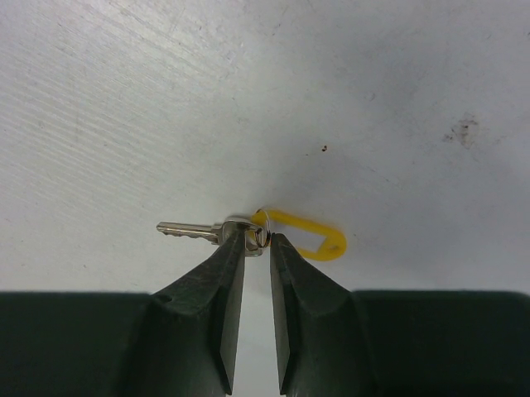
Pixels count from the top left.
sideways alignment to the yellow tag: 3.7 centimetres to the right
